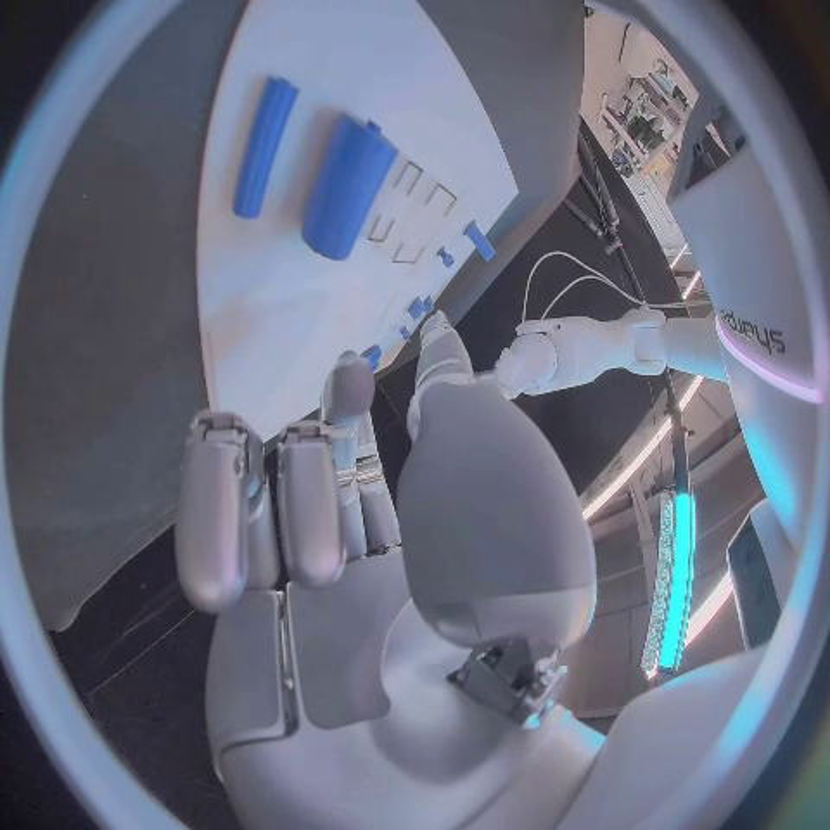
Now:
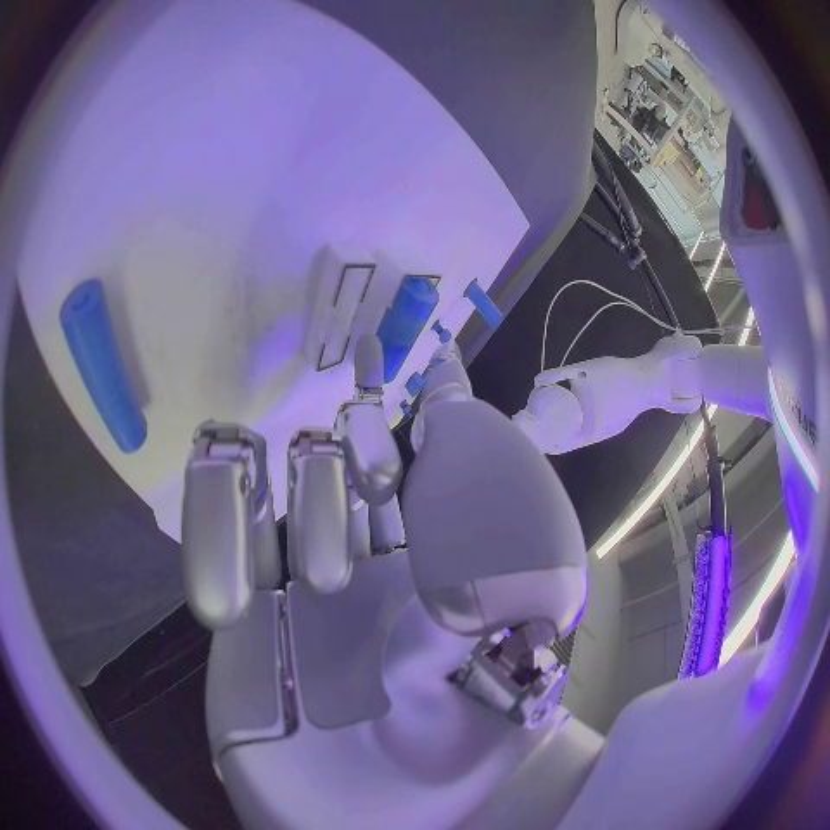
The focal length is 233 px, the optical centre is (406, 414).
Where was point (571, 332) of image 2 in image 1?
[550, 301]
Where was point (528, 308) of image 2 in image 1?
[511, 276]
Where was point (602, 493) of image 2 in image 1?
[573, 460]
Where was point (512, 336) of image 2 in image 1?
[495, 300]
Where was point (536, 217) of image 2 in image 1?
[525, 185]
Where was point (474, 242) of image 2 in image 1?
[477, 188]
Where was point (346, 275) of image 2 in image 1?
[409, 170]
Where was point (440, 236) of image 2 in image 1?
[458, 173]
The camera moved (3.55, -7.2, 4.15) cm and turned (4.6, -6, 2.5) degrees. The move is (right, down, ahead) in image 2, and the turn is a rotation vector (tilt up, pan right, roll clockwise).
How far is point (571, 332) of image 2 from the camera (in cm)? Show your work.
In image 1: (550, 301)
Lens distortion: too large to triangulate
Depth: about 57.1 cm
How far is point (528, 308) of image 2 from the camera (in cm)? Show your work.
In image 1: (511, 276)
Lens distortion: too large to triangulate
Depth: about 63.0 cm
